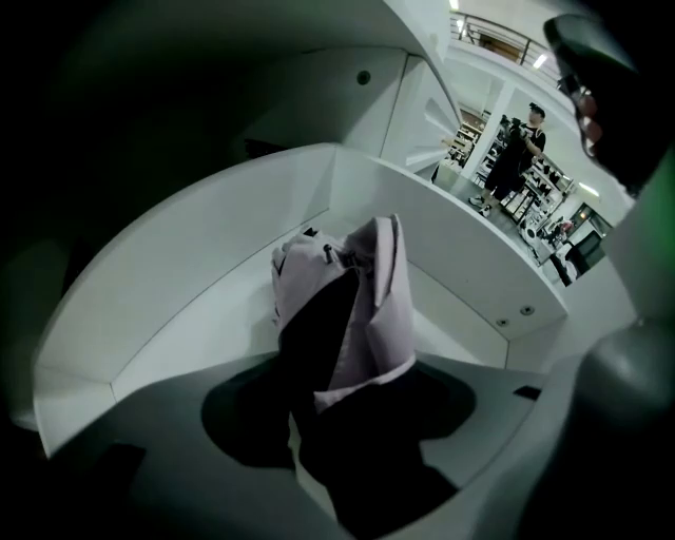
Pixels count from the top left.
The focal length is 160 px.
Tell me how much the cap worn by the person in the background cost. Can't tell from the photo
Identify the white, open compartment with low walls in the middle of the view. It looks like a white drawer or open box.
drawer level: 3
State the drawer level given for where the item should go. The item should go in drawer level 3.
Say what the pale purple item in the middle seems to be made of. Fabric
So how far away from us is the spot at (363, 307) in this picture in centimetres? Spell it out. eight centimetres
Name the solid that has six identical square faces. A cube
